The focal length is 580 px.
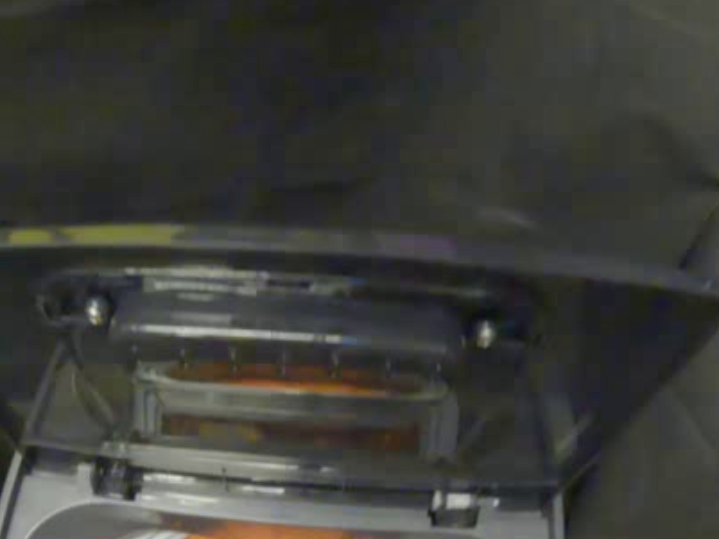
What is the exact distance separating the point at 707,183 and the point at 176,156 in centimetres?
57.5

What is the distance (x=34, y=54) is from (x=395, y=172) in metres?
0.416

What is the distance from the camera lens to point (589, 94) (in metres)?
0.531

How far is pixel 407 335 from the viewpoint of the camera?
22.1 centimetres

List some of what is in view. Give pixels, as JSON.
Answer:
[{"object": "small top-loading washing machine", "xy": [40, 530]}]

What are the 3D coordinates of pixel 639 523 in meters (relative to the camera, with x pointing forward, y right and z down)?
(0.624, 0.390, 0.360)

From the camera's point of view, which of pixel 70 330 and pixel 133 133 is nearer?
pixel 70 330

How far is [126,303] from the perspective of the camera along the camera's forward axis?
0.215 m

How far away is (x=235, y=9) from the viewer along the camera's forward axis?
46.9cm

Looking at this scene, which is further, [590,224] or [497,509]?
[590,224]

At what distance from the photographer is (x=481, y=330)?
0.729ft

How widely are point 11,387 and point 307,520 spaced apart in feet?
0.652

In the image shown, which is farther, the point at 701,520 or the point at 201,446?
the point at 701,520

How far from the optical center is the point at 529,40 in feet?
1.679

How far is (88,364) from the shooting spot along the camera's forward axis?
24.7 cm

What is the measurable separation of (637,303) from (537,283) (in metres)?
0.047

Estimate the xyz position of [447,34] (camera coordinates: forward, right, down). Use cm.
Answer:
(51.9, 9.6, -26.3)

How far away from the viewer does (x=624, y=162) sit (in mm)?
559
